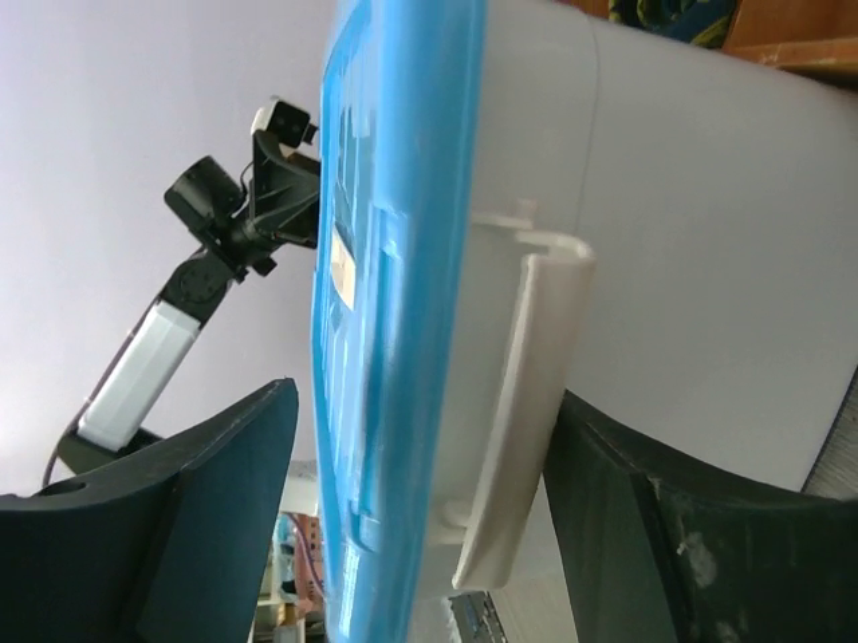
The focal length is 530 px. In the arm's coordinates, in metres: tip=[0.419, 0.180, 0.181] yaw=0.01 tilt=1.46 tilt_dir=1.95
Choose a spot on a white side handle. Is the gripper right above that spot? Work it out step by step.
White side handle: at (555, 275)
Where the gripper would land: (723, 406)
Offset right in the image ≈ 0.055 m (measured in the arm's xy plane; from this camera angle, the point appears left of the landing spot)
Offset up in the image ≈ 0.014 m
Image right, in the arm's axes = (cos(yaw), sin(yaw)) = (cos(0.01), sin(0.01)) = (1.000, 0.010)
Image up, in the arm's axes = (-sin(yaw), cos(yaw)) = (-0.010, 1.000)
Move = offset right × image right + offset up × image up = 0.055 × (1.000, 0.010) + 0.014 × (-0.010, 1.000) = (0.055, 0.015) m
Target = tip + move = (0.419, 0.180) + (0.055, 0.015) = (0.474, 0.195) m
Length of the move = √(0.055² + 0.015²) = 0.057 m
Lined up (within 0.02 m)? 0.057 ≥ 0.02, so no
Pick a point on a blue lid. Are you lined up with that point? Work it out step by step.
Blue lid: at (400, 90)
Where the gripper would land: (723, 406)
Offset right in the image ≈ 0.062 m (measured in the arm's xy plane; from this camera angle, the point appears left of the landing spot)
Offset up in the image ≈ 0.045 m
Image right, in the arm's axes = (cos(yaw), sin(yaw)) = (cos(0.01), sin(0.01)) = (1.000, 0.010)
Image up, in the arm's axes = (-sin(yaw), cos(yaw)) = (-0.010, 1.000)
Move = offset right × image right + offset up × image up = 0.062 × (1.000, 0.010) + 0.045 × (-0.010, 1.000) = (0.062, 0.046) m
Target = tip + move = (0.419, 0.180) + (0.062, 0.046) = (0.481, 0.226) m
Length of the move = √(0.062² + 0.046²) = 0.077 m
Lined up (within 0.02 m)? 0.077 ≥ 0.02, so no
